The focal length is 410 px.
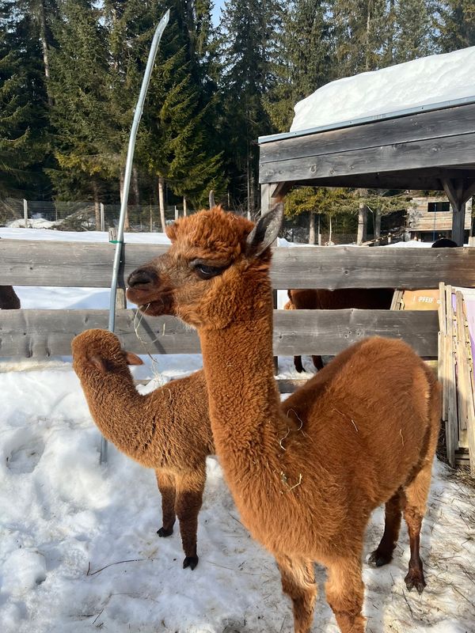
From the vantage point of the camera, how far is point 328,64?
31.0 metres

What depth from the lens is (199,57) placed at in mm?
32969

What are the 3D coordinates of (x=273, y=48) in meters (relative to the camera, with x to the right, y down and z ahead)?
(3.12, -23.21, 35.84)

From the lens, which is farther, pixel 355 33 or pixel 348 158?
pixel 355 33

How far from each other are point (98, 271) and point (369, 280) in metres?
2.97

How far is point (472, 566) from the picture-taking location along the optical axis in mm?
2887

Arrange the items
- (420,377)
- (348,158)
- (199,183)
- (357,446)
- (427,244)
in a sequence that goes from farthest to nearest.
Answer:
(199,183)
(427,244)
(348,158)
(420,377)
(357,446)

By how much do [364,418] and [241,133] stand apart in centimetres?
3458

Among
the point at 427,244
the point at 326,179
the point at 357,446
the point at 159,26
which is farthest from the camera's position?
the point at 427,244

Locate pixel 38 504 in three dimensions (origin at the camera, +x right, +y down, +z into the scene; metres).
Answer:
(-1.55, 1.46, 3.21)

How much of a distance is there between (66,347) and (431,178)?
6.55 metres

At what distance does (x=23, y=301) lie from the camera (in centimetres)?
710

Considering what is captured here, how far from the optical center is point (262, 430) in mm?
1761

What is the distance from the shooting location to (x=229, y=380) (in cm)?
176

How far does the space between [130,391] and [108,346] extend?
0.38 meters

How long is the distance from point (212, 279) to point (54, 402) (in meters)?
3.38

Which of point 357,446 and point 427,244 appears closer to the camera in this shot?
point 357,446

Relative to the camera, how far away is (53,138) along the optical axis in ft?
101

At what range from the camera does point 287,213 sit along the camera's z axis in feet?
96.5

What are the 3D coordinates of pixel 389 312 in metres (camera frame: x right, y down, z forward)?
(1.73, -0.05, 4.71)

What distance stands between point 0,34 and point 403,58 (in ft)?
97.3

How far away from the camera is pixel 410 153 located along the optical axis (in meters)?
4.09

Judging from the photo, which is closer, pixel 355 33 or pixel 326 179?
pixel 326 179
